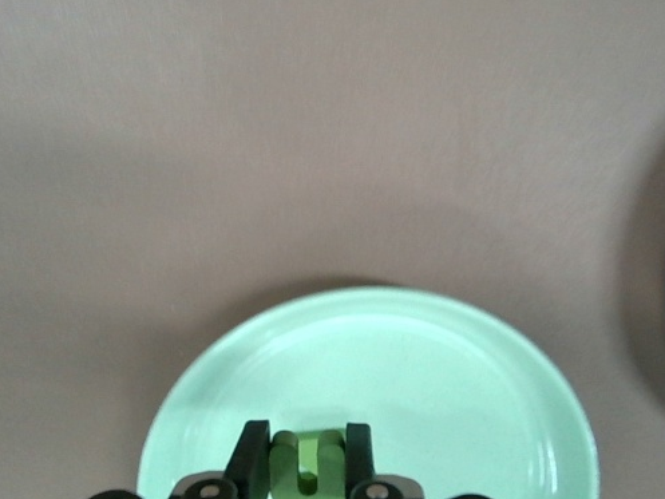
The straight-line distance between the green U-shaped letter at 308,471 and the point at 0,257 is 0.166 metres.
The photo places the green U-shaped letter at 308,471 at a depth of 0.149 metres.
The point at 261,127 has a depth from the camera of 0.216 metres.
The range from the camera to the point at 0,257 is 0.223 metres.
